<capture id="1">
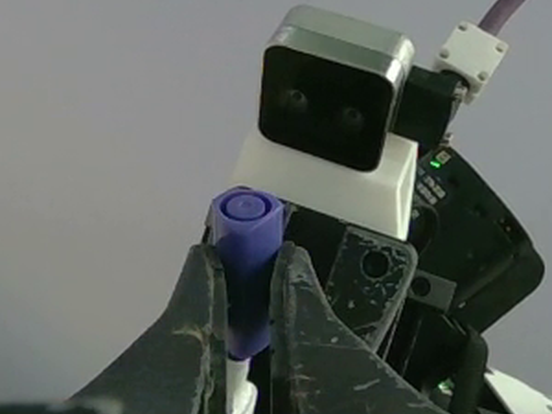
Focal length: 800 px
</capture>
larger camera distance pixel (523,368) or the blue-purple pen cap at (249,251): pixel (523,368)
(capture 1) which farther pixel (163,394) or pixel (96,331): pixel (96,331)
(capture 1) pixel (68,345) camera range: 0.761 meters
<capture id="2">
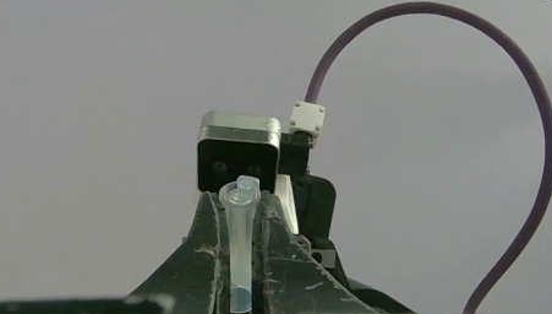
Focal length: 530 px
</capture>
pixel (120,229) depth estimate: 0.714 meters
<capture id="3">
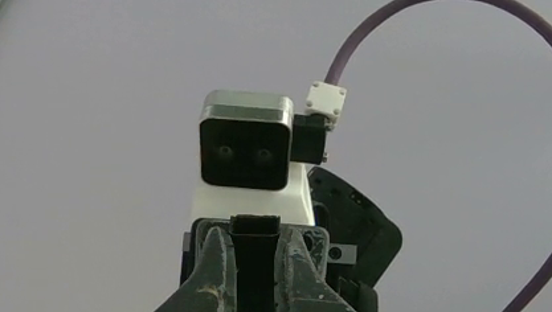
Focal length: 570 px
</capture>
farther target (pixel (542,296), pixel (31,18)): pixel (31,18)
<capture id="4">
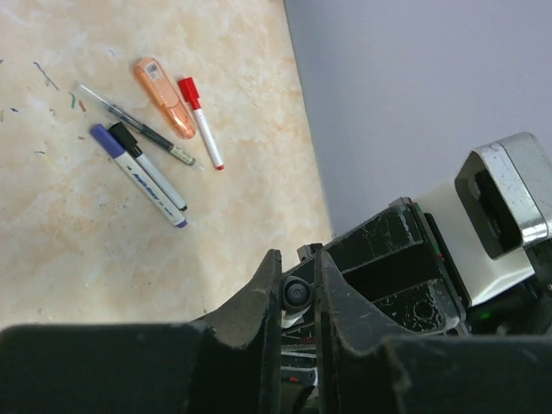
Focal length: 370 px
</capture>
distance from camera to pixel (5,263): 0.273 meters
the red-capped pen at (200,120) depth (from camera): 0.414 meters
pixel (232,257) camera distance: 0.443 meters
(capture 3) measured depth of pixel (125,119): 0.779 meters
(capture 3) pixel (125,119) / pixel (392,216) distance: 0.379 meters
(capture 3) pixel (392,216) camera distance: 0.726 meters
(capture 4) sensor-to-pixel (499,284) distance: 0.162 meters
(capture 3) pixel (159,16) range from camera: 0.797 meters
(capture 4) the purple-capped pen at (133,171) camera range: 0.346 meters
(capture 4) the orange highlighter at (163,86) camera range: 0.372 meters
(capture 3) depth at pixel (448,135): 0.735 meters
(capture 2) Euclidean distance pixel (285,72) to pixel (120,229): 0.312 meters
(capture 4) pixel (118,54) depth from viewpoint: 0.353 meters
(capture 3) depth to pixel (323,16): 0.774 meters
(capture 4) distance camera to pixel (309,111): 0.635 meters
